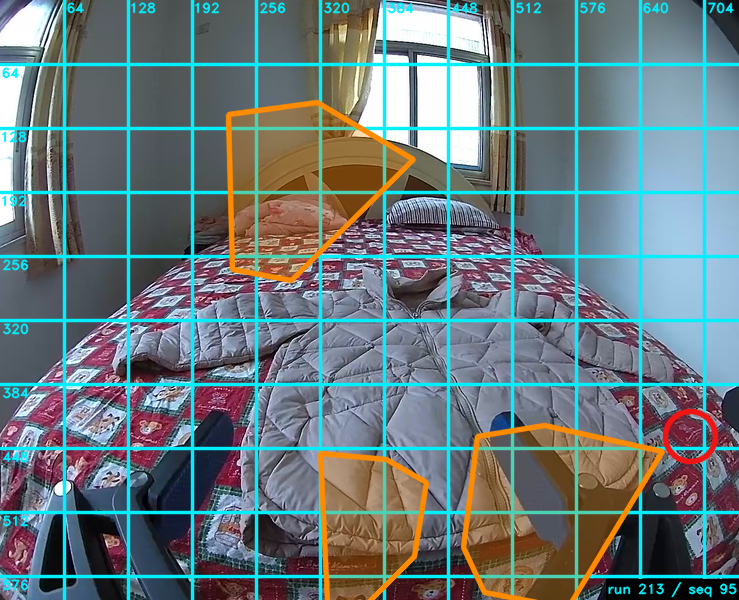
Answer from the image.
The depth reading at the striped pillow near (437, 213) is 1.48m.
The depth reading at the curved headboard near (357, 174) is 1.72m.
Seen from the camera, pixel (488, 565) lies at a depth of 0.19m.
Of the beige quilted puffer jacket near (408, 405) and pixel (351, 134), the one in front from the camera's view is the beige quilted puffer jacket near (408, 405).
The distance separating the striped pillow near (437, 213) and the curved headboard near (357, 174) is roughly 0.56m.
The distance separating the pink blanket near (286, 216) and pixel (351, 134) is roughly 0.71m.
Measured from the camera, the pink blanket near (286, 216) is 1.39m away.
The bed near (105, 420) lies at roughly 0.29m from the camera.
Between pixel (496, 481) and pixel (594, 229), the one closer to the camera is pixel (496, 481).
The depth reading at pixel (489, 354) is 0.40m.
